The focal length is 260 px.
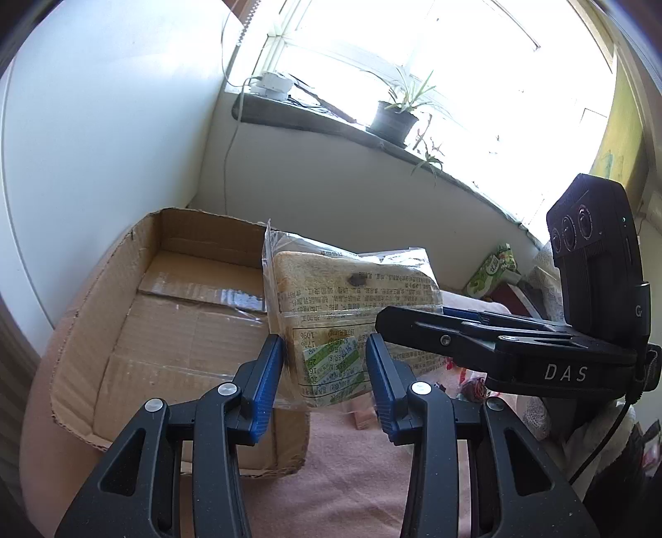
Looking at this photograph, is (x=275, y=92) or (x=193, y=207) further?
(x=193, y=207)

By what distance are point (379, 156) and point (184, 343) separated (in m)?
0.689

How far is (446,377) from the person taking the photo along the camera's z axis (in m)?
0.298

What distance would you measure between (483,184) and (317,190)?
62.15 inches

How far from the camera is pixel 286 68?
1.010 metres

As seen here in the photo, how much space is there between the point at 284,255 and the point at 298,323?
0.105 ft

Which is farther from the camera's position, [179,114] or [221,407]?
[179,114]

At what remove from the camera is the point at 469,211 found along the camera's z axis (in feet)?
2.750

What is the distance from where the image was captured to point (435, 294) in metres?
0.160

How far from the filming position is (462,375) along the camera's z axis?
11.37 inches

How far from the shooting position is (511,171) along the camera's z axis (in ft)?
5.006

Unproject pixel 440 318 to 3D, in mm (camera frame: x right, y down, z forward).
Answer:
(54, 20, 111)

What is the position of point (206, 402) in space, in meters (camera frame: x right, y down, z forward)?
(-0.038, 0.041, 0.068)

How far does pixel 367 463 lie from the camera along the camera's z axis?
17.5 cm

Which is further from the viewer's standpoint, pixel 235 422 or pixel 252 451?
pixel 252 451

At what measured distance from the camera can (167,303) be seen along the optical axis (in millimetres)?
224

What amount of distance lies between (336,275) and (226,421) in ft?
0.269

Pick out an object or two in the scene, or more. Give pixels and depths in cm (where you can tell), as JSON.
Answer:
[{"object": "clear-wrapped sliced bread pack", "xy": [348, 302]}, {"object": "open brown cardboard box", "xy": [166, 331], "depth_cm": 20.2}]
